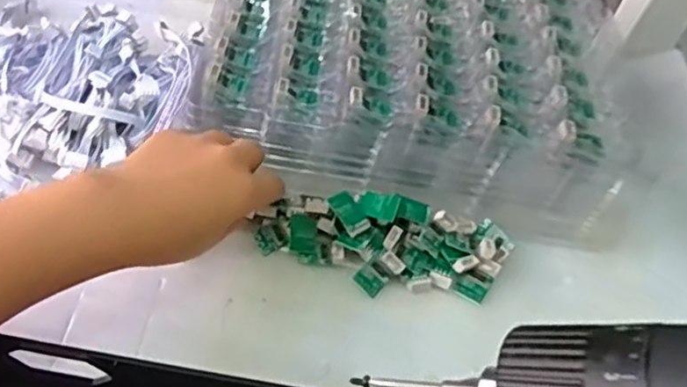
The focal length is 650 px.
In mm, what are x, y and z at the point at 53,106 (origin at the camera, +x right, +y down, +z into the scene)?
(-189, -55, 397)

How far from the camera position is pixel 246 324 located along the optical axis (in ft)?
1.249

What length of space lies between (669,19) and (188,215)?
1.413 feet

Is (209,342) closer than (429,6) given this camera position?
Yes

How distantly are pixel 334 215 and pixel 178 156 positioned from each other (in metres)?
0.120

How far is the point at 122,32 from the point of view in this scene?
46.1 cm

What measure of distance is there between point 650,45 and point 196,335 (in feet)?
1.413

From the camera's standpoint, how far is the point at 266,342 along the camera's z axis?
37.7 cm

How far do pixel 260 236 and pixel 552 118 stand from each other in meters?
0.199

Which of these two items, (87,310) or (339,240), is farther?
(339,240)

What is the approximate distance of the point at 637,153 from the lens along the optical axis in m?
0.445

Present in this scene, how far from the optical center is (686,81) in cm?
56.1

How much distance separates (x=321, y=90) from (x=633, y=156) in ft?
0.633

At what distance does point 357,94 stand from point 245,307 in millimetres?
150

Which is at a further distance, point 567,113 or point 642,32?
point 642,32

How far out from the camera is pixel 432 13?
0.494 metres

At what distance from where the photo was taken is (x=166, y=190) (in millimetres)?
309

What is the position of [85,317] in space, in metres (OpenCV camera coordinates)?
(-0.145, 0.071, 0.355)

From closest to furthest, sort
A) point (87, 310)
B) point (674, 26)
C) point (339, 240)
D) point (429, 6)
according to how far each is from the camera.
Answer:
1. point (87, 310)
2. point (339, 240)
3. point (429, 6)
4. point (674, 26)

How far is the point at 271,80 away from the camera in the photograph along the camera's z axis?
423mm

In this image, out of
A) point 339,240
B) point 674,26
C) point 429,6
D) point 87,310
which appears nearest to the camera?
point 87,310

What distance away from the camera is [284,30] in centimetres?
45.3

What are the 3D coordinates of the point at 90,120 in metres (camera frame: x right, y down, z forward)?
(-0.162, -0.046, 0.396)
